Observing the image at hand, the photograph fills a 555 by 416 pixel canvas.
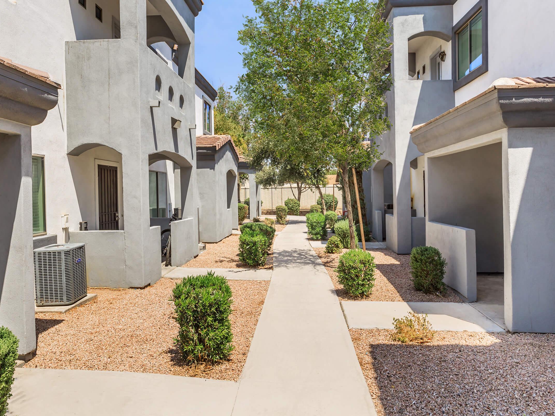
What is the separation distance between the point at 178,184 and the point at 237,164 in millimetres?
3372

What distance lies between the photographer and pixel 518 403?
12.8 feet

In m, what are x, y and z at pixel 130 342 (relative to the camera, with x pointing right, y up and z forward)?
(-2.13, -1.96, 5.42)

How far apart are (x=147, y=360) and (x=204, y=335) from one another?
0.90m

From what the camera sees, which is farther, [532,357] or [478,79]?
[478,79]

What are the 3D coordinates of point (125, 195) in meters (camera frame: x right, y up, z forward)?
(-3.41, 0.27, 8.35)

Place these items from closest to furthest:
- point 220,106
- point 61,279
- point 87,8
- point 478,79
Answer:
point 61,279, point 87,8, point 478,79, point 220,106

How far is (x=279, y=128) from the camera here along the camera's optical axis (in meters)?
10.4

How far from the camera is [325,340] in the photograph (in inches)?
217

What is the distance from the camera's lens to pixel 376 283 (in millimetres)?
8946

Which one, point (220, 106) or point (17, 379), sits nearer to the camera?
point (17, 379)

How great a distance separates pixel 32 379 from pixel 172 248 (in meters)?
6.36

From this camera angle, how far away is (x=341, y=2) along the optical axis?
9682 mm

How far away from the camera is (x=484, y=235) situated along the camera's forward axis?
968 cm

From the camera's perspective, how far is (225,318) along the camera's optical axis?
479cm

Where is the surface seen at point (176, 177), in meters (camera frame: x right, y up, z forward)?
(-4.71, 1.42, 17.47)

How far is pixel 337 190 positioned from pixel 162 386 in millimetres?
29400

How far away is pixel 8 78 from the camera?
4.09 metres

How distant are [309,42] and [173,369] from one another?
865cm

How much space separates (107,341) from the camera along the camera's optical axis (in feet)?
17.9

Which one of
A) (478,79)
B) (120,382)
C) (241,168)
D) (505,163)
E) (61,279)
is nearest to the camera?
(120,382)

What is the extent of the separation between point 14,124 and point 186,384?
3.68 m

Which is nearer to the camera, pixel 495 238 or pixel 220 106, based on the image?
pixel 495 238
